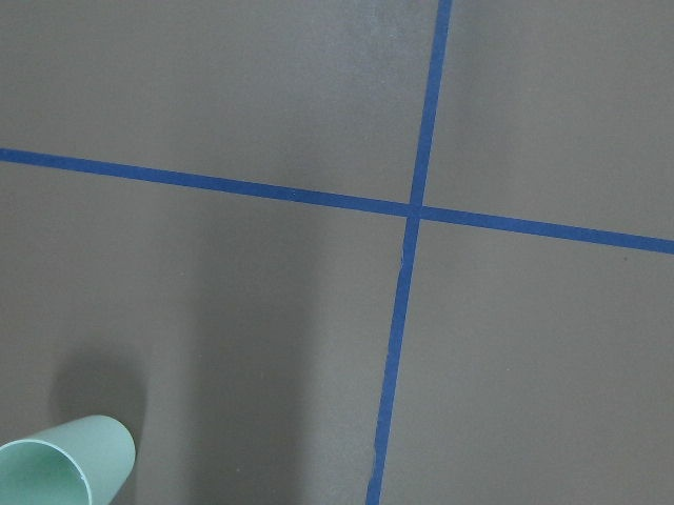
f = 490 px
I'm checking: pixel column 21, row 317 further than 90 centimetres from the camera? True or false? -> False.
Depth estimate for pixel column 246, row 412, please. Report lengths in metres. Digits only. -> 0.373
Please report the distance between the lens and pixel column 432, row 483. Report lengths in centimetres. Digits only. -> 37.0
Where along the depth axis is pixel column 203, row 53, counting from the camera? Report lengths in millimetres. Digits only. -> 378
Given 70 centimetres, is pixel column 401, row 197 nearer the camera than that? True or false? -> True.
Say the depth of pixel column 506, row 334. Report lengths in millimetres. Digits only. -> 370
